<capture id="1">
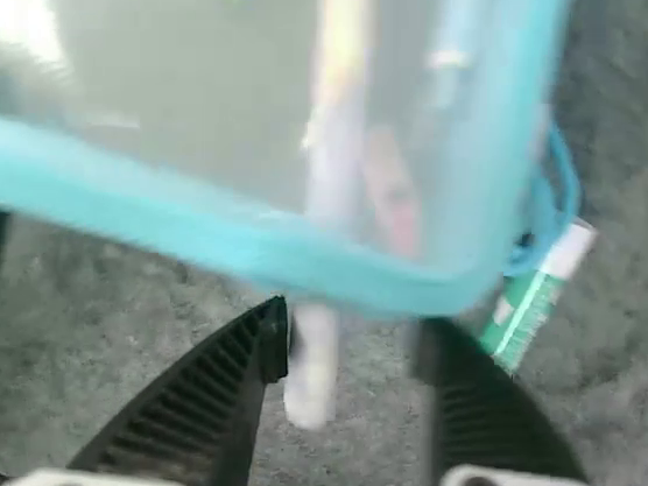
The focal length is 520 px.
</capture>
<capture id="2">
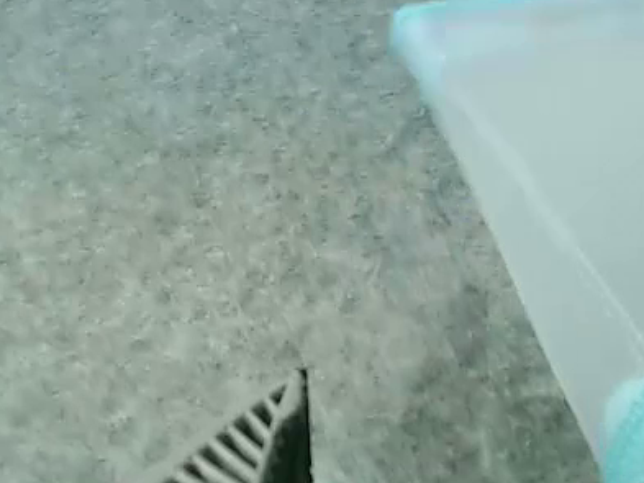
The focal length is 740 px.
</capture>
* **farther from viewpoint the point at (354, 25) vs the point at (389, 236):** The point at (354, 25).
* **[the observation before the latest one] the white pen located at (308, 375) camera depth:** 12.4cm.
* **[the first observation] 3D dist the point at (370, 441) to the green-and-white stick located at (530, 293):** 11.0cm.
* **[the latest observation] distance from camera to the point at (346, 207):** 25.2cm.
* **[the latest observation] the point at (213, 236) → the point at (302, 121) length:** 5.6cm.
